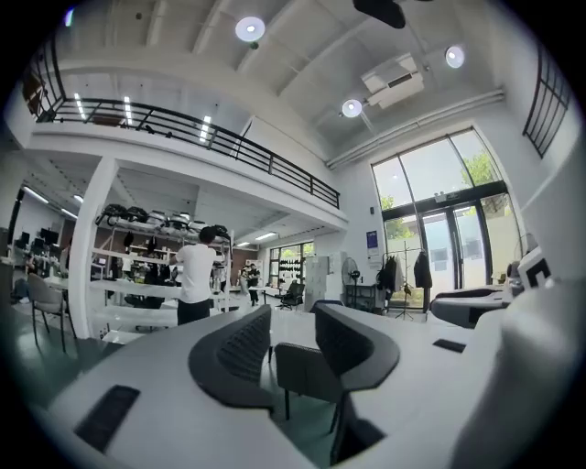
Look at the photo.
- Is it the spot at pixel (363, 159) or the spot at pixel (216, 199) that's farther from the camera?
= spot at pixel (363, 159)
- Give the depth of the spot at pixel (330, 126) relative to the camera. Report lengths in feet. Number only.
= 13.3
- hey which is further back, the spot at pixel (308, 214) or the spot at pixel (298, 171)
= spot at pixel (298, 171)
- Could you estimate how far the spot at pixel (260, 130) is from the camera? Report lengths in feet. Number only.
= 10.2
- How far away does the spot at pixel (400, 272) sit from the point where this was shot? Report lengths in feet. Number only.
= 8.9
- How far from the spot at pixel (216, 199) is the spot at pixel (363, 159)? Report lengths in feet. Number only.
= 15.8
